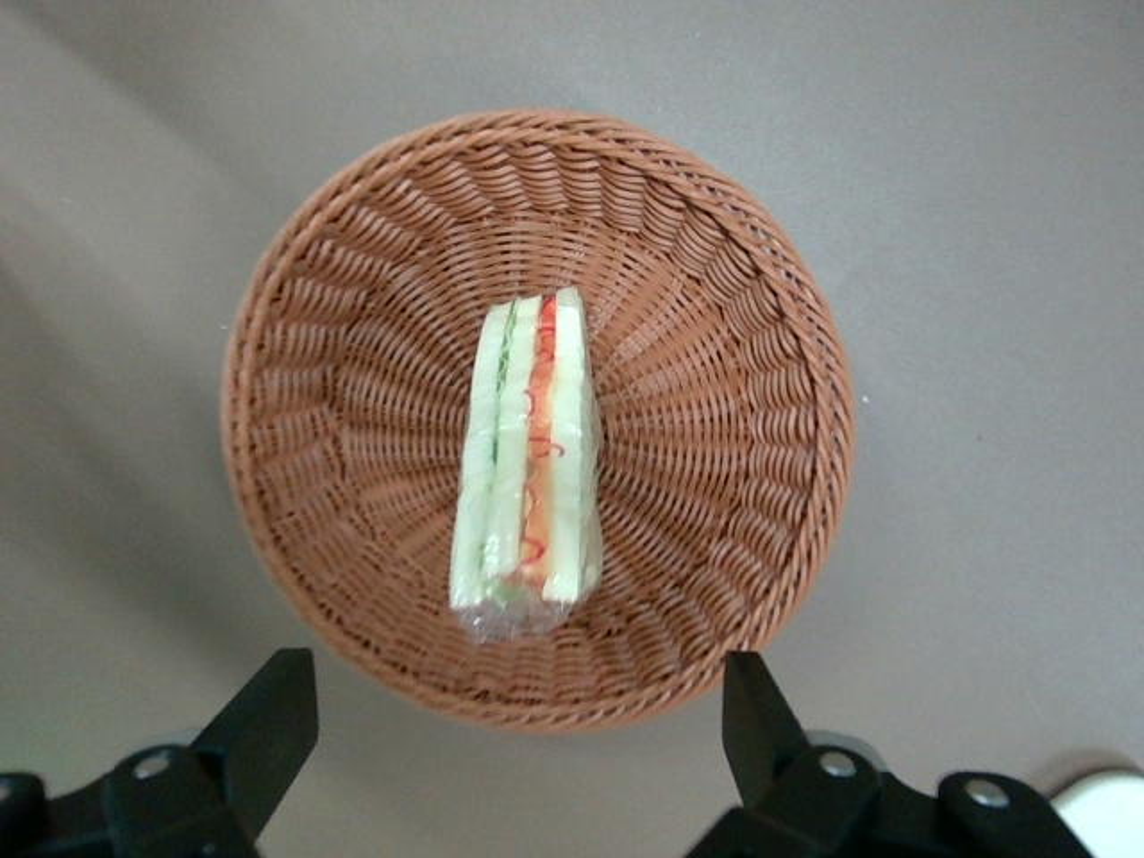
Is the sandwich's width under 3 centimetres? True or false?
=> false
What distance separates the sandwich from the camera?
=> 27.4 centimetres
